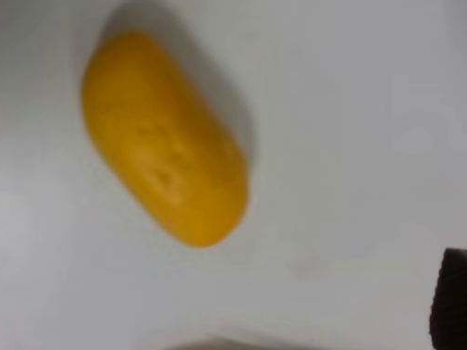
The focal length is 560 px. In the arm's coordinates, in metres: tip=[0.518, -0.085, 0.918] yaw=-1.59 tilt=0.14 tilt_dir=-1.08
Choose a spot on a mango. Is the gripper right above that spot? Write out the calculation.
Mango: pixel (155, 131)
Going straight down, the gripper lands at: (172, 127)
Gap right in the picture: about -0.008 m
Gap up in the picture: about -0.001 m
Picture right, in the arm's axes = (cos(yaw), sin(yaw)) = (cos(-1.59), sin(-1.59)) = (-0.019, -1.000)
Picture up, in the arm's axes = (-sin(yaw), cos(yaw)) = (1.000, -0.019)
Move = gap right * picture right + gap up * picture up = -0.008 * (-0.019, -1.000) + (-0.001) * (1.000, -0.019) = (-0.001, 0.008) m
Target = tip + move = (0.518, -0.085) + (-0.001, 0.008) = (0.517, -0.077) m
Length of the move = sqrt((-0.001)^2 + 0.008^2) = 0.008 m
Lined up (within 0.02 m)? 0.008 < 0.02, so yes
